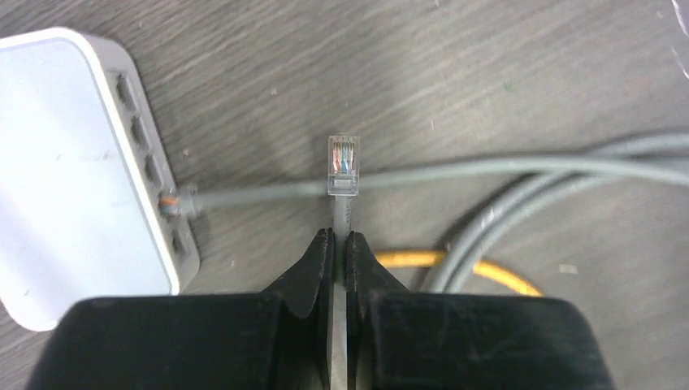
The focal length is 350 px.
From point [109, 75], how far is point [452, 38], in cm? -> The distance is about 12.5 cm.
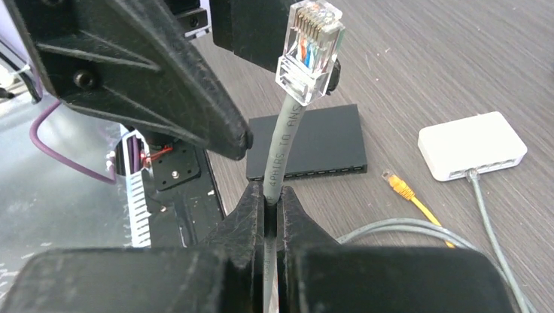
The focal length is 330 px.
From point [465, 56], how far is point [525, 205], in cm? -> The distance is about 24.4 cm.
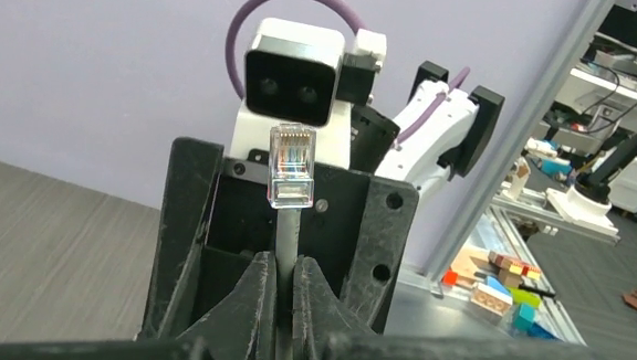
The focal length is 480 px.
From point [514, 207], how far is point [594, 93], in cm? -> The distance is about 47.0 cm.
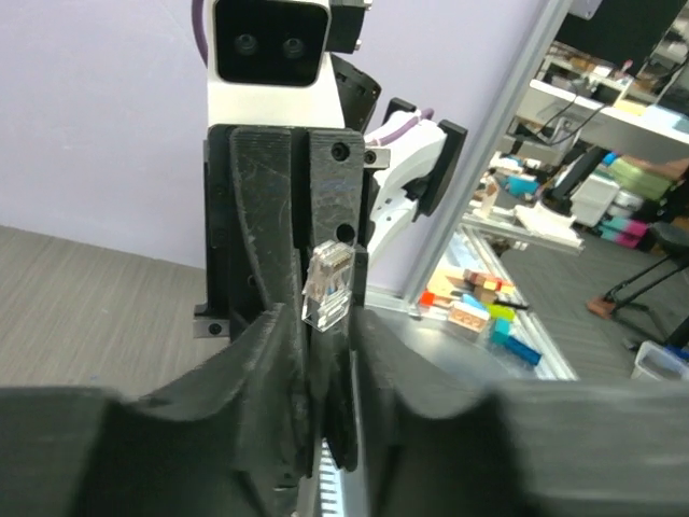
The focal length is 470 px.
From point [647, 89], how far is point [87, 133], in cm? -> The distance is about 523.6 cm.
